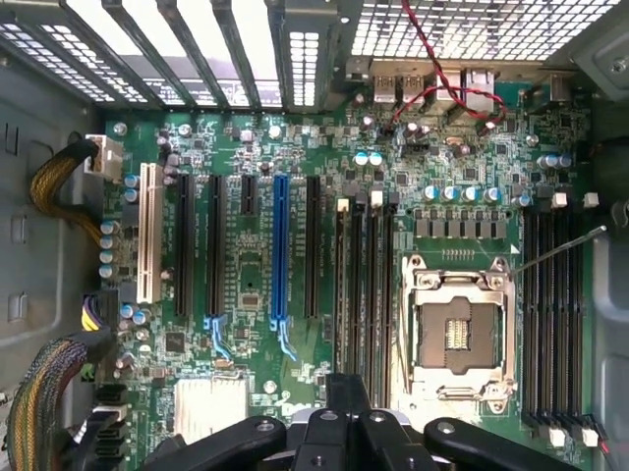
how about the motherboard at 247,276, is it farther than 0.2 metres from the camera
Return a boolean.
true
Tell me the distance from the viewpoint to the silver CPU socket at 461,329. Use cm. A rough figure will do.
25
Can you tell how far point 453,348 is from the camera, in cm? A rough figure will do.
25
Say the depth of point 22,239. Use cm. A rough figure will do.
19
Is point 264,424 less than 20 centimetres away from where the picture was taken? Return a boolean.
true
